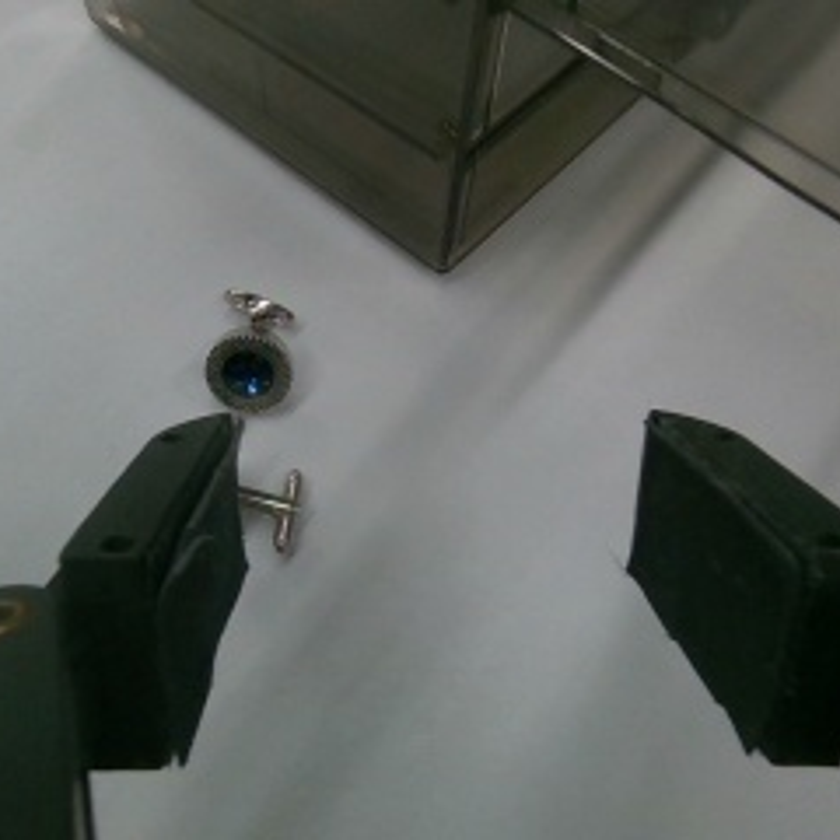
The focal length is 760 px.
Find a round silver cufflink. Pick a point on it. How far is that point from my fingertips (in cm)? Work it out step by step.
Where the fingertips would meet: at (432, 470), depth ~ 11.4 cm
Round silver cufflink: at (250, 372), depth ~ 16.1 cm
Ahead = object depth - fingertip depth = 16.1 - 11.4 = 4.7 cm
Right of the fingertips ~ -3.5 cm
Down from the fingertips ~ -1.8 cm
Distance = sqrt(ahead**2 + right**2 + down**2) = sqrt(4.7**2 + (-3.5)**2 + (-1.8)**2) = 6.1 cm
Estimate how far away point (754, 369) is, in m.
0.175
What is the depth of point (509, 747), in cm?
14.0
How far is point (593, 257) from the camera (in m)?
0.187
